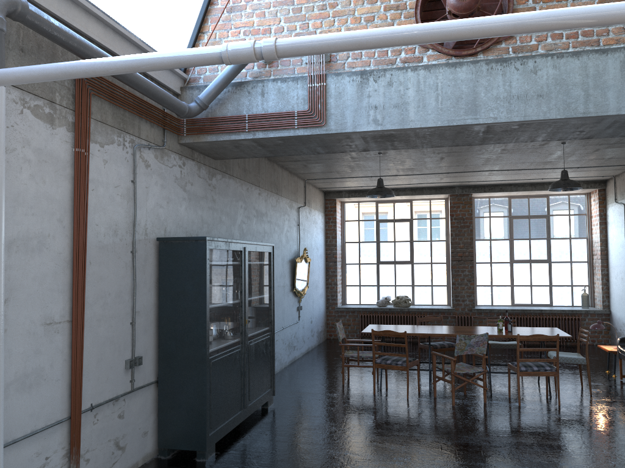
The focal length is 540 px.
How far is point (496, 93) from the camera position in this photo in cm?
553

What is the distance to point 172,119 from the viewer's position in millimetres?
6204

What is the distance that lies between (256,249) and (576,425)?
4.52m

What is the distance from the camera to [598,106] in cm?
530

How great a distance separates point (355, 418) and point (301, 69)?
4.38 metres

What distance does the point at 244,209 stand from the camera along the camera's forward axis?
27.7ft

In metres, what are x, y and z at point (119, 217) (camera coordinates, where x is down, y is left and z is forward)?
(-0.15, 1.83, 5.13)

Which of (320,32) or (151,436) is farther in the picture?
(320,32)

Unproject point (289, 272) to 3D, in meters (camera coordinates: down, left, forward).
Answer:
(0.78, 0.46, 10.88)

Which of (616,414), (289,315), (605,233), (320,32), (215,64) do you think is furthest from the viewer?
(605,233)

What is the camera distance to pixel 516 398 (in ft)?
25.8

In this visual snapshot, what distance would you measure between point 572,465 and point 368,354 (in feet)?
13.6

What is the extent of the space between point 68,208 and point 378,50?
11.8ft

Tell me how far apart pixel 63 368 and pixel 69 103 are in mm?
2165

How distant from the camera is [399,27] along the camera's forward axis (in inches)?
101

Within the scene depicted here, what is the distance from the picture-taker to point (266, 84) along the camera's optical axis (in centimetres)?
610

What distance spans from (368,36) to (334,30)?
3718 mm

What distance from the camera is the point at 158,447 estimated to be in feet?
18.4

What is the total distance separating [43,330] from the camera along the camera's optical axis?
4119 millimetres

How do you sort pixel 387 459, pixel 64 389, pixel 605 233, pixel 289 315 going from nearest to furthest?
1. pixel 64 389
2. pixel 387 459
3. pixel 289 315
4. pixel 605 233

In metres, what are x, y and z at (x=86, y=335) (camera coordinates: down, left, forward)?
(0.87, 1.93, 4.63)

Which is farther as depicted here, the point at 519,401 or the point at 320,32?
the point at 519,401

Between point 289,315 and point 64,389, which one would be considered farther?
point 289,315
